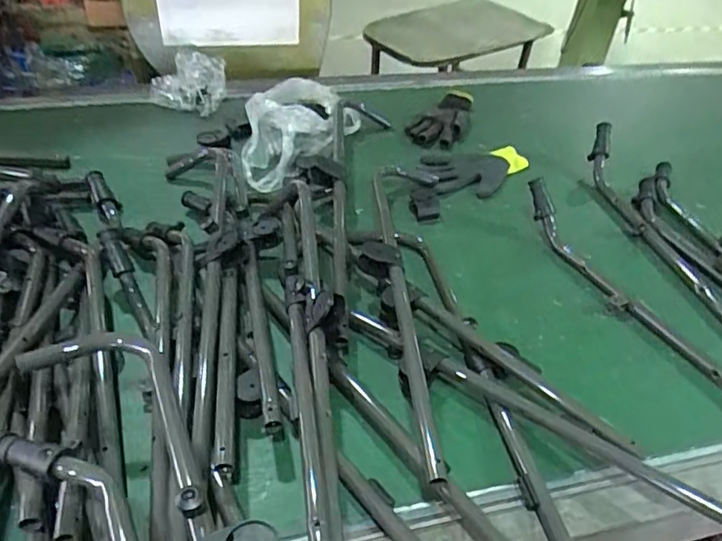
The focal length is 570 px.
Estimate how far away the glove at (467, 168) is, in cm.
103.2
